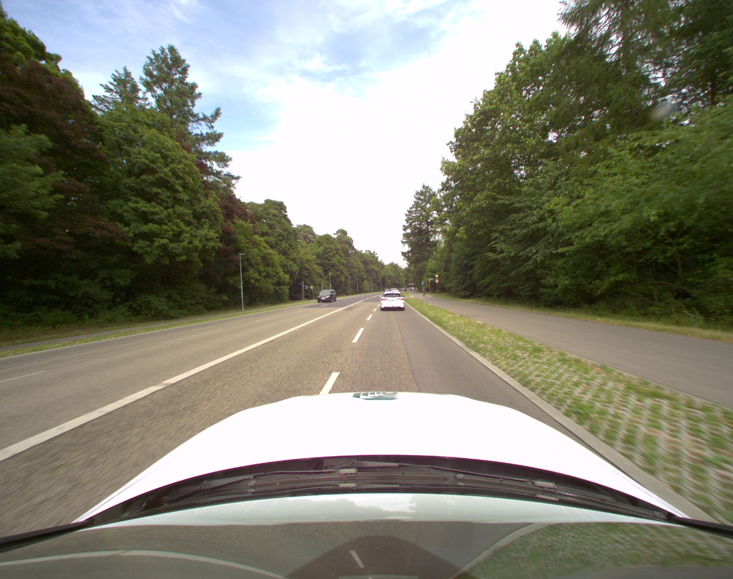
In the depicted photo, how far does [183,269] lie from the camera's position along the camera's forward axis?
2011 centimetres

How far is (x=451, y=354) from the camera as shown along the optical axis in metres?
6.35

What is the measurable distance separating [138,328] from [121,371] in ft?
36.6

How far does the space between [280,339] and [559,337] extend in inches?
323

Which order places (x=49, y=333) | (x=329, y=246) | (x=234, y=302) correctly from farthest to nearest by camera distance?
(x=329, y=246) → (x=234, y=302) → (x=49, y=333)

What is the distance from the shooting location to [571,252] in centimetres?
1197

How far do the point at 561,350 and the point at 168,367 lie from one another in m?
8.33

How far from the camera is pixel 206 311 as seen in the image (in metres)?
24.3

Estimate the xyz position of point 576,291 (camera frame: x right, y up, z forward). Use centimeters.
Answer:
(1016, -20, 1361)

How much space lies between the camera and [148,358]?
652 centimetres

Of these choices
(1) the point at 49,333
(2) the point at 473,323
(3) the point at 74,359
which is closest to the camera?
(3) the point at 74,359

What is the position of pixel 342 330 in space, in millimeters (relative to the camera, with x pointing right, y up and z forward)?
(-1102, -1588, 10449)

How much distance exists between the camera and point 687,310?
881 cm

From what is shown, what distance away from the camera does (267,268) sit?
35288 mm

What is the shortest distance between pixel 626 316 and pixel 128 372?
1525cm

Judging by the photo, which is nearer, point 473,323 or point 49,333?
point 473,323

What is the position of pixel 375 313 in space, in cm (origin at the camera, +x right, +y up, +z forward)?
(22, -164, 1777)

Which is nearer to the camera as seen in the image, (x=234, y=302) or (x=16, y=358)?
(x=16, y=358)

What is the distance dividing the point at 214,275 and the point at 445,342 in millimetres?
24680

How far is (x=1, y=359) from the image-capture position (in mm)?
6865

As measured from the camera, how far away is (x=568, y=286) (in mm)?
13457

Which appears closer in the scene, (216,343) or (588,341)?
(588,341)

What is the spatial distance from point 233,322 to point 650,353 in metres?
15.8
